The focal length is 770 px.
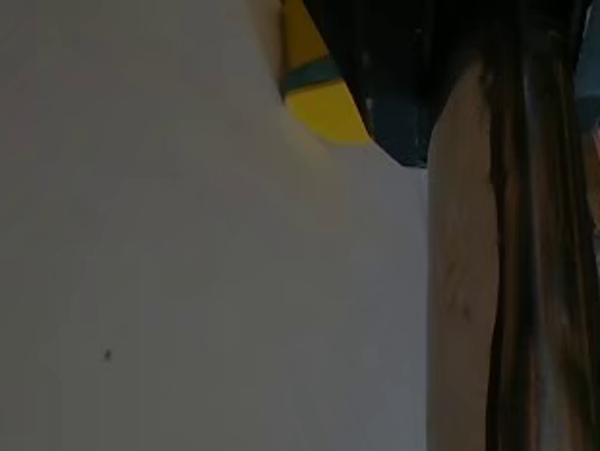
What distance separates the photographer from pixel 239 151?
86.9 centimetres

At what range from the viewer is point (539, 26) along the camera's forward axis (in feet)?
0.236

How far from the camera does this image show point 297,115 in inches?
40.05

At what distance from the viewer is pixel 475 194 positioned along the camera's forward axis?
0.070 meters

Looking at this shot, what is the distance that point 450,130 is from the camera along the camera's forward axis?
74mm

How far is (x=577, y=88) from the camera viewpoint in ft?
0.245

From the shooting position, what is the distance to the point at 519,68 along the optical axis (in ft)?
0.231

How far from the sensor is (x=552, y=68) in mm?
70

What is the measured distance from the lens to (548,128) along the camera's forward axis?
0.225 ft

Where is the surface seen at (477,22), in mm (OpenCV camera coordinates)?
(17, -20, 74)
